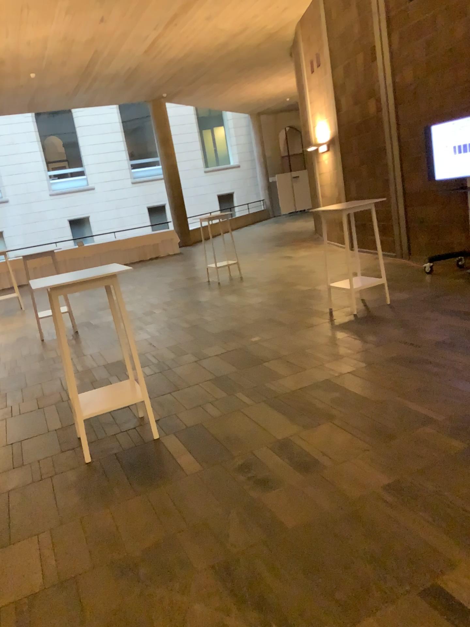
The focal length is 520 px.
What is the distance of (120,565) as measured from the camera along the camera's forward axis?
2.30m

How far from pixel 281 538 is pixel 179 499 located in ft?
2.19

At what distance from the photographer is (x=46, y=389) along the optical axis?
475 cm

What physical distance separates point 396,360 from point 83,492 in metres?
2.54

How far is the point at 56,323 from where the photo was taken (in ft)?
10.7

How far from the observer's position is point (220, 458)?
10.2ft

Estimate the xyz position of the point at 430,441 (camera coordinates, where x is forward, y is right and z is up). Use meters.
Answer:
(2.87, 1.09, -0.74)

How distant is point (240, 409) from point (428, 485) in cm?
155

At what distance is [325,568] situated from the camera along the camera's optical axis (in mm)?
2082

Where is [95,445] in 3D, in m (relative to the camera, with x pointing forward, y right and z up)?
(3.55, -0.95, -0.95)

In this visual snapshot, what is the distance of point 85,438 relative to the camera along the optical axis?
365 centimetres

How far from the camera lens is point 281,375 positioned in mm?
4262

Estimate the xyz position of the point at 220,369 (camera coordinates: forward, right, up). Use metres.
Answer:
(4.61, -0.12, -0.56)

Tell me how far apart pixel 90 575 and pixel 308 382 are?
2.20 meters

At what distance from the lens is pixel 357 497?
8.18ft

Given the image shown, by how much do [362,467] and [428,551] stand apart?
67cm

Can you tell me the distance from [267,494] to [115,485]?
0.93 m

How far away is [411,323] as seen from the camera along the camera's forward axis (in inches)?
194
